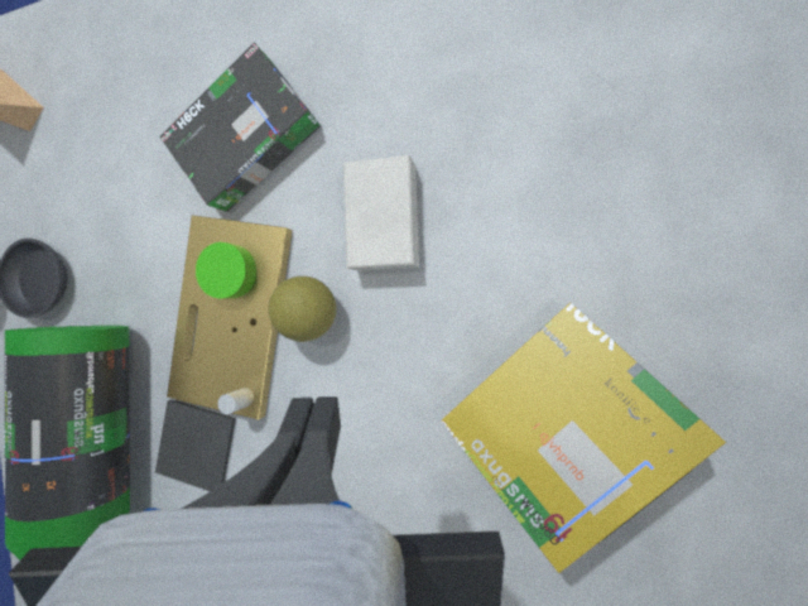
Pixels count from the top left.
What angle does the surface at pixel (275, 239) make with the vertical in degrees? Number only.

90

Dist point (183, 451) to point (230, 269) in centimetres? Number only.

14.4

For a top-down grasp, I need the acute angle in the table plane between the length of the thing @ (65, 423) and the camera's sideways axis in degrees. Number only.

90

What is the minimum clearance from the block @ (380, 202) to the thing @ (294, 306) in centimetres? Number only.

1.8

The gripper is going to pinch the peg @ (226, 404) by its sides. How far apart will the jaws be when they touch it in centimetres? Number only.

1.3

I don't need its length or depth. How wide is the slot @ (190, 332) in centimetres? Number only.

0.8

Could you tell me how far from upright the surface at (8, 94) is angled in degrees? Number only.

23

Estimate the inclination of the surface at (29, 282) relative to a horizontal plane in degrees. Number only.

0

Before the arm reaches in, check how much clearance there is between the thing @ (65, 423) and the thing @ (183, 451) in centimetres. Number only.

1.6

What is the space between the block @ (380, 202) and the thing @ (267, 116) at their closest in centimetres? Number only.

4.1

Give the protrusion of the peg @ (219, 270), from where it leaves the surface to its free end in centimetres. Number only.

1.3

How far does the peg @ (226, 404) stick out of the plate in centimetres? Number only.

2.1

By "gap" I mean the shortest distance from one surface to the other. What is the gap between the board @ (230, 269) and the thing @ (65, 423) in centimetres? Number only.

2.7

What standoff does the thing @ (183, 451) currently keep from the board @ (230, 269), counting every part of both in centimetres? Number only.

0.4

